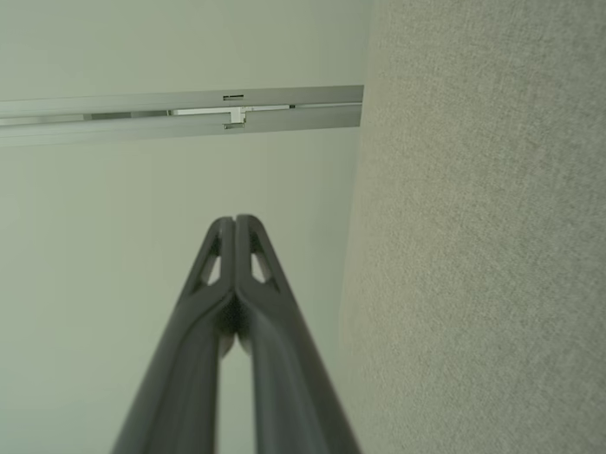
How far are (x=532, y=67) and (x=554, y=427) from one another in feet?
0.466

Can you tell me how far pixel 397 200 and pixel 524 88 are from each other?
113 mm

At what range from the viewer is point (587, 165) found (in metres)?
0.166

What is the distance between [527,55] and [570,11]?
2.2 cm

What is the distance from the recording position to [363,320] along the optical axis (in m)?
0.355

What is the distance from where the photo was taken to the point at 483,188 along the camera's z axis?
0.702 feet

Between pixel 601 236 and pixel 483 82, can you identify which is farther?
pixel 483 82

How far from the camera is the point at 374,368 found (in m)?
0.335

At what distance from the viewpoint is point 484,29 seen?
0.690 ft

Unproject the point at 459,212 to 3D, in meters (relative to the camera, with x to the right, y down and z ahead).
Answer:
(0.077, -0.007, 0.230)

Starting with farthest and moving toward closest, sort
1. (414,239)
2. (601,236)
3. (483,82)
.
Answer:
(414,239) > (483,82) > (601,236)

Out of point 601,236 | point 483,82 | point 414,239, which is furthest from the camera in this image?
point 414,239

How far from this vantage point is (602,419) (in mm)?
163

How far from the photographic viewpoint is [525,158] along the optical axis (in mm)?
191

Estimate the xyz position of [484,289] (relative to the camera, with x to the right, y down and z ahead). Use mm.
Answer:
(83, 29, 215)

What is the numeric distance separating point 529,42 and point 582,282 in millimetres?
97

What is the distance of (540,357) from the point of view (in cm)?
18.7

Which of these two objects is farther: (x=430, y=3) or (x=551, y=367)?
(x=430, y=3)

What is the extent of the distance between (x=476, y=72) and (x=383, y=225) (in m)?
0.124

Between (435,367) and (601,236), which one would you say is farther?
(435,367)

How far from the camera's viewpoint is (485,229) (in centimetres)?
21.3

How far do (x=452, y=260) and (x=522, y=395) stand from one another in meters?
0.069

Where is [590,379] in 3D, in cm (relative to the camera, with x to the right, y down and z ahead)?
(10.1, 5.4, 16.7)
